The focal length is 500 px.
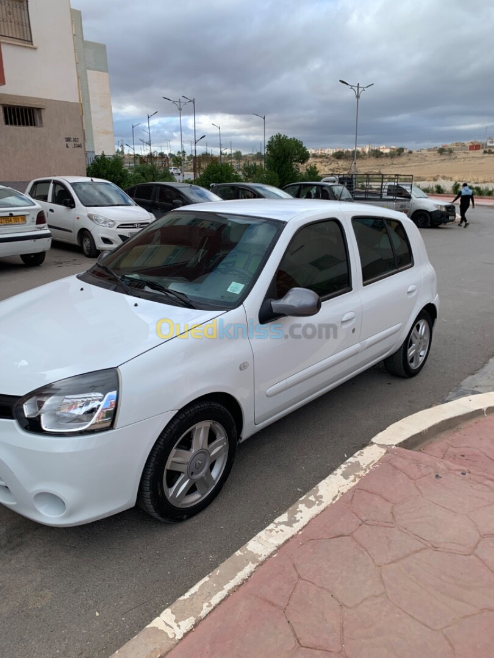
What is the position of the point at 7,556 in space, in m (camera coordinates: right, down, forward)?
(-1.21, 1.15, 2.53)

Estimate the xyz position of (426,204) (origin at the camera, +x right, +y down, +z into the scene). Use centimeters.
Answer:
(676, -469, 1889)

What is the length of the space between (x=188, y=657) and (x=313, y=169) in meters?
29.1

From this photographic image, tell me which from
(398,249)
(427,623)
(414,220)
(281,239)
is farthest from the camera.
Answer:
(414,220)

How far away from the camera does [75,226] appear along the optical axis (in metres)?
10.8

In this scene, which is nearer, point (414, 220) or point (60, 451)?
point (60, 451)

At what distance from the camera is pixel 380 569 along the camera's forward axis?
7.77 ft

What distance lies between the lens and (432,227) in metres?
19.4

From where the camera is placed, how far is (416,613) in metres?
2.14

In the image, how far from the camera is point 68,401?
7.50ft

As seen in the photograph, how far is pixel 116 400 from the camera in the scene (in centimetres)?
231

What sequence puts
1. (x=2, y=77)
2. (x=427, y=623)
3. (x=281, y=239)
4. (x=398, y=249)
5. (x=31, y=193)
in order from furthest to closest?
(x=2, y=77) → (x=31, y=193) → (x=398, y=249) → (x=281, y=239) → (x=427, y=623)

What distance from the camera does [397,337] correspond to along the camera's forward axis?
437 centimetres

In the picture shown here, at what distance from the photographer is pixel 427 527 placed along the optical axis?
266 cm

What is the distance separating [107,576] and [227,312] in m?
1.47

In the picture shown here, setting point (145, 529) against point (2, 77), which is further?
point (2, 77)

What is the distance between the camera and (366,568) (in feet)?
7.79

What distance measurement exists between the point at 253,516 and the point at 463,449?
1661 mm

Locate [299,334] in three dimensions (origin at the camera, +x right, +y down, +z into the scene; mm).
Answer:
(338, 37, 3219)

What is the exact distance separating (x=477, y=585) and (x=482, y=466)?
1226 millimetres

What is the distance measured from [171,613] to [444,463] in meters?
2.01

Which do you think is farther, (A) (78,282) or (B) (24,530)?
(A) (78,282)

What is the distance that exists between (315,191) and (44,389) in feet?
52.3
